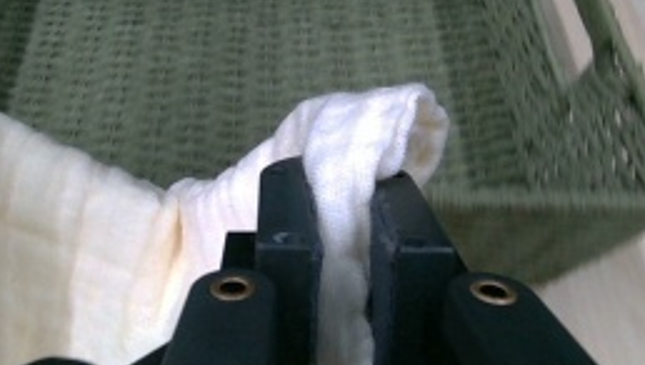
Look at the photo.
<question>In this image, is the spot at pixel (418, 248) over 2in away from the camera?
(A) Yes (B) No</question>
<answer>(A) Yes</answer>
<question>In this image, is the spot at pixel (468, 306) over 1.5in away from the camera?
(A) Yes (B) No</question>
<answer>(A) Yes</answer>
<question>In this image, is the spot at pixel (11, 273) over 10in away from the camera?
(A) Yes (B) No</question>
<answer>(B) No</answer>
